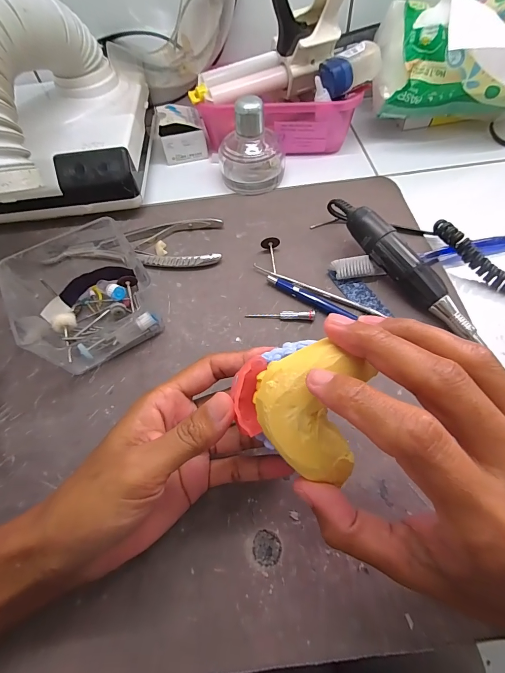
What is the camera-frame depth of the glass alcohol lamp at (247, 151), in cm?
35.9
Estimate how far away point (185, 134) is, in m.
0.391
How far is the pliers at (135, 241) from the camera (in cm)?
33.6
